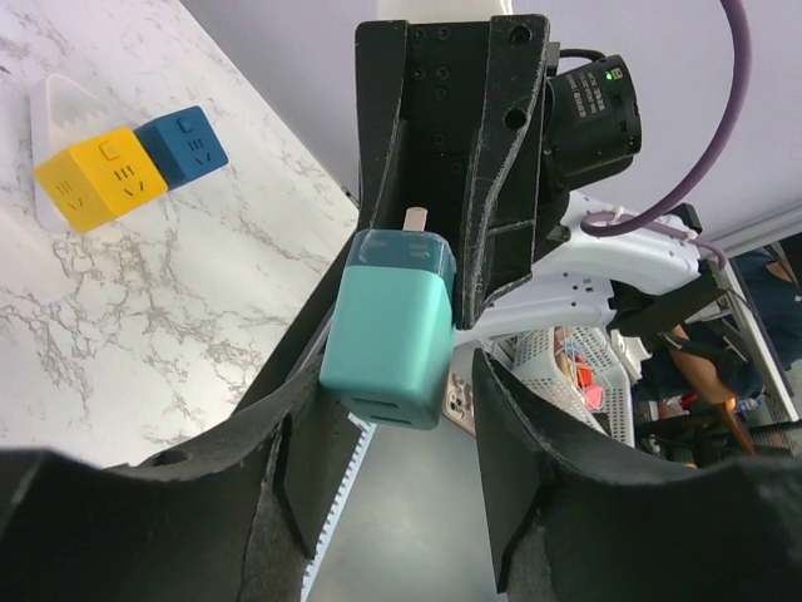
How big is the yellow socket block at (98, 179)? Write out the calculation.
True size ≈ 8.0 cm
Opposite edges: (56, 204), (145, 153)
Apparent size = √((145 - 56)² + (204 - 153)²) = 103 px
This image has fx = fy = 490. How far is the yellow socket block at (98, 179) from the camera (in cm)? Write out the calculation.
Distance = focal length × true size / apparent size = 490 × 8.0 / 103 = 38.1 cm
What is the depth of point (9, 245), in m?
0.390
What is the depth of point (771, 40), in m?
0.629
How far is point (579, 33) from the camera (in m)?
0.659
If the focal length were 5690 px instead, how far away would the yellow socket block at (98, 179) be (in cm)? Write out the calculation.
Distance = focal length × true size / apparent size = 5690 × 8.0 / 103 = 441.9 cm
